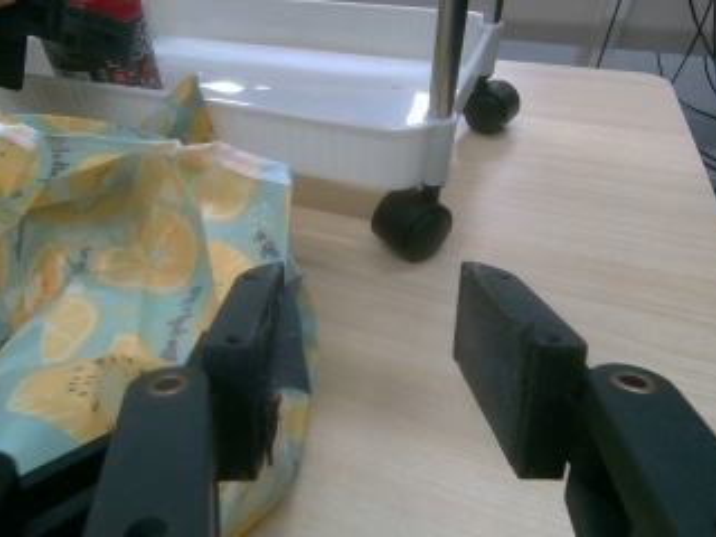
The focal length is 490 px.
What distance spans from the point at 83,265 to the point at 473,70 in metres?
0.236

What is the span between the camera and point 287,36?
16.66 inches

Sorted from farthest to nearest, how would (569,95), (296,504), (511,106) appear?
1. (569,95)
2. (511,106)
3. (296,504)

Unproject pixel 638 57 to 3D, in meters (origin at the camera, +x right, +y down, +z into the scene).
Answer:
(0.840, -0.636, 1.504)

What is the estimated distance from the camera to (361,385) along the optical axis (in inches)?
8.34

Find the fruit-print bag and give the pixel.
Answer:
(57, 303)

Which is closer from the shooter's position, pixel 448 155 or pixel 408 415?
pixel 408 415

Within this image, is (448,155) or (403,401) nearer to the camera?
(403,401)

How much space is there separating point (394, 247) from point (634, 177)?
0.191 meters

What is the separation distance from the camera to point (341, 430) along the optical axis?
196 mm

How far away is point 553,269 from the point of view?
271 millimetres

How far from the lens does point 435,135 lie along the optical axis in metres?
0.240

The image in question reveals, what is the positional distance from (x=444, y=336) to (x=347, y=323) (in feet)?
0.152

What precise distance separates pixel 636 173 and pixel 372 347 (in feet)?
0.786

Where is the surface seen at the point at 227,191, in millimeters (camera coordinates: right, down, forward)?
(-47, -27, 170)

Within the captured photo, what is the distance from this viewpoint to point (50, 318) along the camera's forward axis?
0.543 ft

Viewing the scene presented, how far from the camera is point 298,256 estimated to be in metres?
0.274

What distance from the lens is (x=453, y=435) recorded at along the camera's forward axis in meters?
0.196
